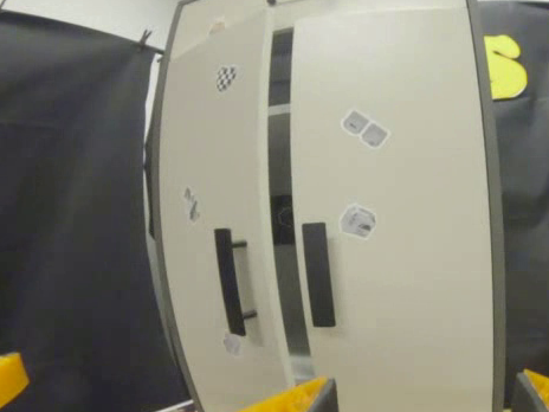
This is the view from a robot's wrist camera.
I need to know which is nearer the camera, pixel column 134, row 401 or pixel column 356, row 378.

Pixel column 356, row 378.

In this image, is pixel column 478, row 193 over 62 centimetres away from the camera? Reply YES or NO.

NO.

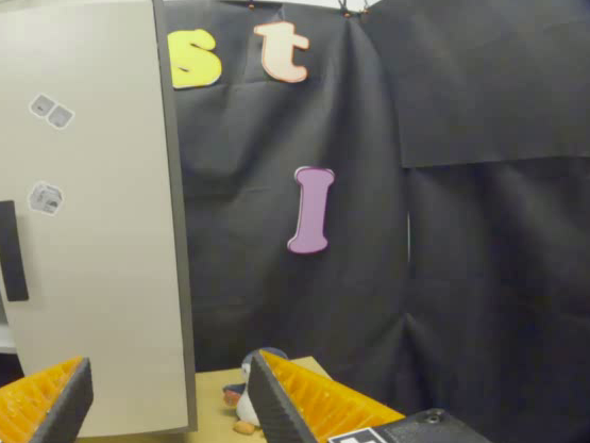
I need to know which is nearer the camera, pixel column 284, row 436 or pixel column 333, row 44.

Pixel column 284, row 436.

In this image, is pixel column 431, row 304 over 200 centimetres away from the camera? Reply YES or NO.

NO.

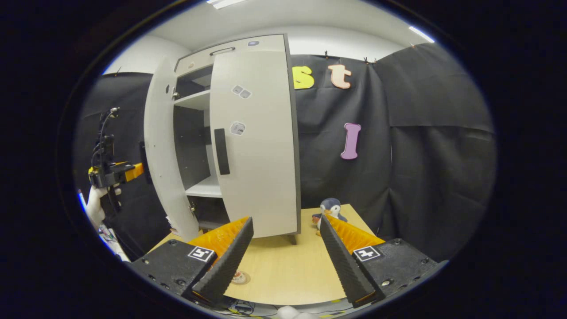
I need to know which is nearer the camera, pixel column 225, row 229 or pixel column 335, row 119.

Pixel column 225, row 229.

In this image, is pixel column 300, row 196 over 110 centimetres away from the camera? Reply YES or NO.

NO.

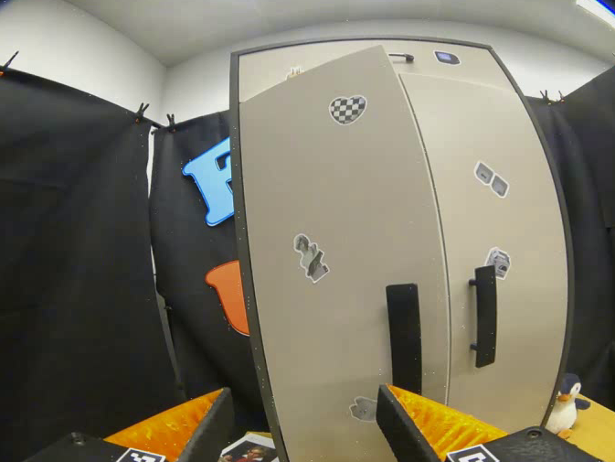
I need to know which is nearer the camera, pixel column 238, row 204 or the cabinet seen at column 359, row 204.

The cabinet seen at column 359, row 204.

In this image, is pixel column 446, row 198 over 18 centimetres away from the camera? Reply YES or NO.

YES.

